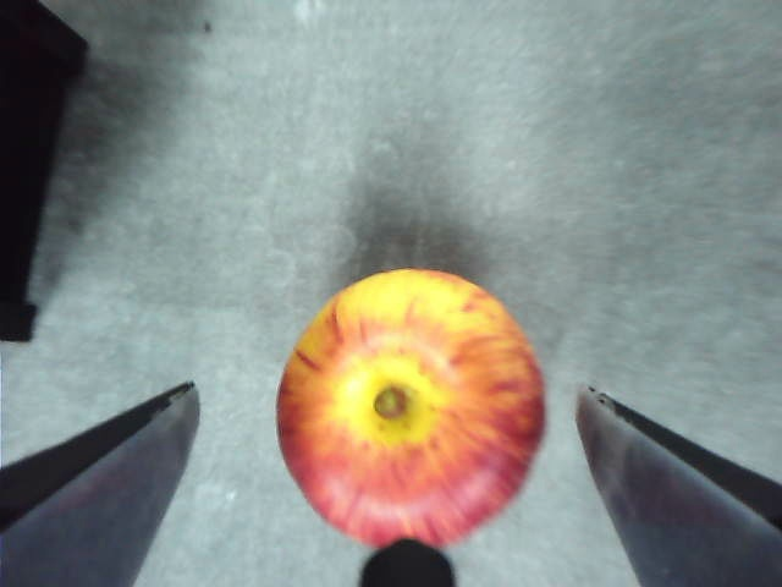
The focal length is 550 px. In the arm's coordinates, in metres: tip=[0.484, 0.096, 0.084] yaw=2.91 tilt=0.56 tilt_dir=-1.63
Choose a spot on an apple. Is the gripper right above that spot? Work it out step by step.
Apple: pixel (409, 404)
Spot straight below the gripper: (400, 398)
Gap right in the image ≈ 0.002 m
Gap up in the image ≈ -0.001 m
Image right, in the arm's axes = (cos(yaw), sin(yaw)) = (cos(2.91), sin(2.91)) = (-0.973, 0.230)
Image up, in the arm's axes = (-sin(yaw), cos(yaw)) = (-0.230, -0.973)
Move = gap right · image right + gap up · image up = 0.002 · (-0.973, 0.230) + (-0.001) · (-0.230, -0.973) = (-0.002, 0.001) m
New position = tip + move = (0.484, 0.096) + (-0.002, 0.001) = (0.482, 0.097) m
Distance to move = √((-0.002)² + 0.001²) = 0.002 m
Lined up (within 0.02 m)? 0.002 < 0.02, so yes
